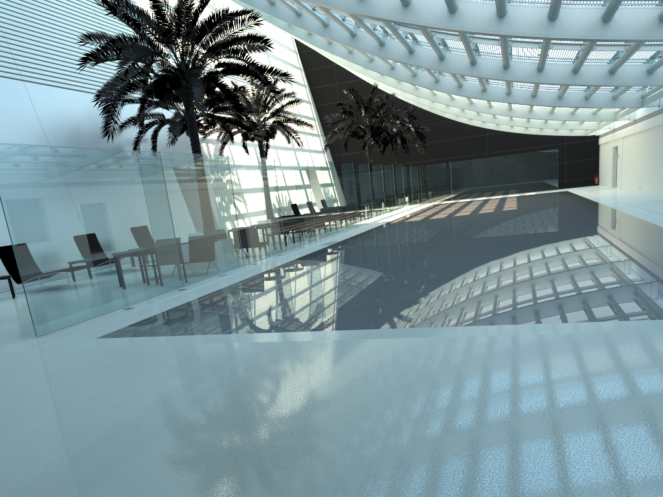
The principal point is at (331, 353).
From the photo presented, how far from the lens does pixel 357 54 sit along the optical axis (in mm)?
23250

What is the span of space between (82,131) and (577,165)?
32.6 meters

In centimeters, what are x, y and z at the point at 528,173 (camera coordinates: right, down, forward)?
(1343, -1229, 3844)

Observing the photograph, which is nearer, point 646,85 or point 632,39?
point 632,39

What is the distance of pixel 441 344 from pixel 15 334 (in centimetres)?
655

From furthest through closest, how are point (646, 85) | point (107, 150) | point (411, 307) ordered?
point (646, 85) → point (107, 150) → point (411, 307)

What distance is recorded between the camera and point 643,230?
41.5ft

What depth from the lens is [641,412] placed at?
3521mm

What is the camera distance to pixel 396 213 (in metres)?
32.0

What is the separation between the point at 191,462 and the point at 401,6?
1131cm

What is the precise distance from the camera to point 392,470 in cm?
315

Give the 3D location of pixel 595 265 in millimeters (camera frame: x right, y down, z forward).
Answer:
(4195, -1394, 8952)

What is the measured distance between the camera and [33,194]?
8.06 metres

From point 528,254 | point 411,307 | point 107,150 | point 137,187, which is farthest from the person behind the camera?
point 528,254

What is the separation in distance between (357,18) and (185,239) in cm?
767

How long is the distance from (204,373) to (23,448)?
1.73 metres

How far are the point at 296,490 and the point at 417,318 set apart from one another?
4143mm

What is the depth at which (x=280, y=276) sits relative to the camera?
11.9 meters

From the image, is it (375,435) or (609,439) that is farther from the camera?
(375,435)

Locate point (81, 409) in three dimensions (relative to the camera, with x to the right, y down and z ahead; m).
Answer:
(-2.11, 0.48, 4.77)

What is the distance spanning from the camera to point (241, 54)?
509 inches

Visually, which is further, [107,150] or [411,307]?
[107,150]

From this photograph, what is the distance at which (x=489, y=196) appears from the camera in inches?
1560
